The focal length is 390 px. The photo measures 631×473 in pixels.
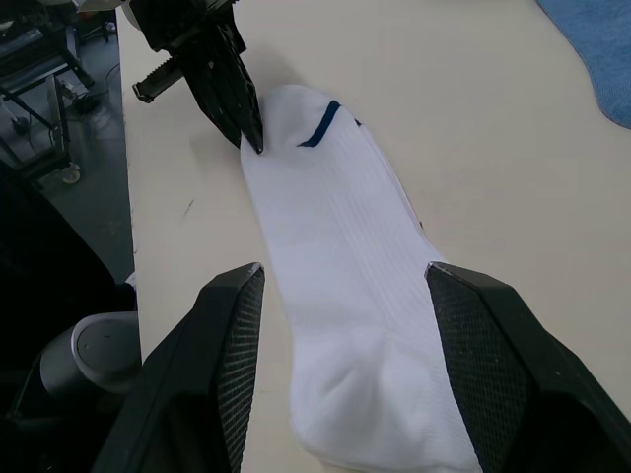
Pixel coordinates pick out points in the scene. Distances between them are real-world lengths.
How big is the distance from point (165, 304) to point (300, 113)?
152 millimetres

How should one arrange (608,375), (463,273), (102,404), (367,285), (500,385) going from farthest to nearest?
(102,404) > (367,285) > (608,375) > (463,273) > (500,385)

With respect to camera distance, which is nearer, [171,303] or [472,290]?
[472,290]

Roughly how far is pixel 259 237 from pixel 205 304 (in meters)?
0.15

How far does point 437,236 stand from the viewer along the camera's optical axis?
7.71 inches

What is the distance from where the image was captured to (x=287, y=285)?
202 mm

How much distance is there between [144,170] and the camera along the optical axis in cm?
30.2

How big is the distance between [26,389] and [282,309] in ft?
0.89

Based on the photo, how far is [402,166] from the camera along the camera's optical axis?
22.9 cm

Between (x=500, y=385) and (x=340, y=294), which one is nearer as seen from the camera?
(x=500, y=385)

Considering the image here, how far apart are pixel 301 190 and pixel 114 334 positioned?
0.815ft

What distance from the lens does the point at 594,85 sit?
22.8 centimetres

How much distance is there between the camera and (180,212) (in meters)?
0.26

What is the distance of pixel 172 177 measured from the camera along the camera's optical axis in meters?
0.29

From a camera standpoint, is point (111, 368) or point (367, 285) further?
point (111, 368)

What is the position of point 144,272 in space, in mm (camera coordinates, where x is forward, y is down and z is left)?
(240, 24, 107)

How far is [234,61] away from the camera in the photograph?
0.22 m

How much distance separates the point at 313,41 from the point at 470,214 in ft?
0.75

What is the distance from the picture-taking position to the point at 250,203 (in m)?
0.25

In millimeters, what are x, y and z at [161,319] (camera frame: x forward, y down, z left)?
(214, 48, 86)

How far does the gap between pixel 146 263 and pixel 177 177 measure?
0.07 meters

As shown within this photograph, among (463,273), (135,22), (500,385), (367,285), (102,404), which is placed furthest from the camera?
(102,404)

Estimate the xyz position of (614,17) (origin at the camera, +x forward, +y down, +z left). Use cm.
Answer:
(24.4, -13.9, -19.2)
